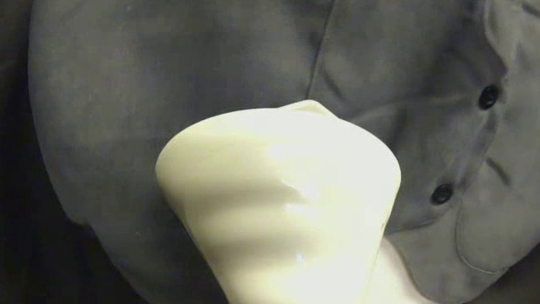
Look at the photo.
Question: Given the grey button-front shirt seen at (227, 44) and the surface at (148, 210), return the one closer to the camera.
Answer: grey button-front shirt seen at (227, 44)

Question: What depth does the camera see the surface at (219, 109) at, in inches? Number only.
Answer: 6.1

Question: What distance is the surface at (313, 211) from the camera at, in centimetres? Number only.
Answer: 9.6

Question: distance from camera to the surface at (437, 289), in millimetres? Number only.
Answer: 186

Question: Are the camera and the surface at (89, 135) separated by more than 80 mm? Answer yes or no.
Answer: yes

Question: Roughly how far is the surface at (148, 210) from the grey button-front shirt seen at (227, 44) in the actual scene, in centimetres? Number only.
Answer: 12.9

